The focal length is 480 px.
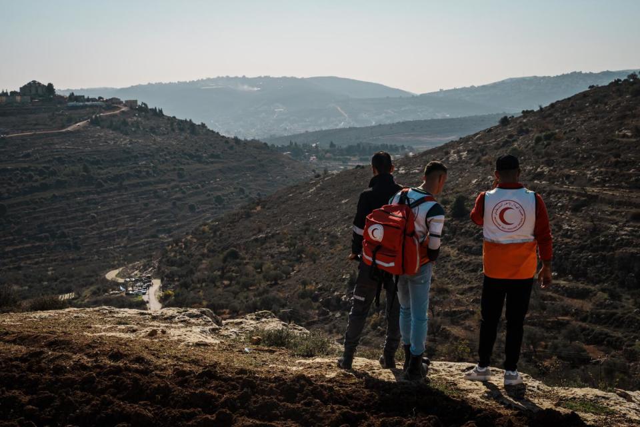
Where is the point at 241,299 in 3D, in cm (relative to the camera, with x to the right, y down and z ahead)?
(-300, 328, 1852)

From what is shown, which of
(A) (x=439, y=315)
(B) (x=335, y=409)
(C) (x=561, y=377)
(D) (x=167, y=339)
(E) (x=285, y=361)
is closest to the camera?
(B) (x=335, y=409)

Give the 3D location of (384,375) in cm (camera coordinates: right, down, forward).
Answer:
(63, 159, 476)

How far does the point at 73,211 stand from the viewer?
166ft

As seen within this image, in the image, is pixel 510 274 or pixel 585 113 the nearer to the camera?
pixel 510 274

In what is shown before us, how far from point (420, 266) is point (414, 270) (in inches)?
6.9

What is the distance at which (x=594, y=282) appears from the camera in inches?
530

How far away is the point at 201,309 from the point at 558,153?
19.7m

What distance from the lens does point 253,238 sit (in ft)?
98.9

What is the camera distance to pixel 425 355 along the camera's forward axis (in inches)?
419

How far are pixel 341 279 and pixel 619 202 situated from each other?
32.6ft

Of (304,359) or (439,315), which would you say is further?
(439,315)

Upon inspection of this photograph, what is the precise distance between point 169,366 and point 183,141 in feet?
245

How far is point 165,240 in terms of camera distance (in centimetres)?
4847

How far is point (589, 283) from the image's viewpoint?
13.5m

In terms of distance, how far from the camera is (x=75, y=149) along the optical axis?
63.2m

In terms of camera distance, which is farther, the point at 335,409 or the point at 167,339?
the point at 167,339

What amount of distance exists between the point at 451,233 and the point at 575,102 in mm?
18184

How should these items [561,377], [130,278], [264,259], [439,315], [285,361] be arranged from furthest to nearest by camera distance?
[130,278]
[264,259]
[439,315]
[561,377]
[285,361]

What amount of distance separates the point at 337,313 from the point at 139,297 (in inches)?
515

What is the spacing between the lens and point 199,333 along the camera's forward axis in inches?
280

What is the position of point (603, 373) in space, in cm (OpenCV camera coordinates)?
(501, 282, 854)

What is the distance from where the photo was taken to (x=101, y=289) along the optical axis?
30.1 meters
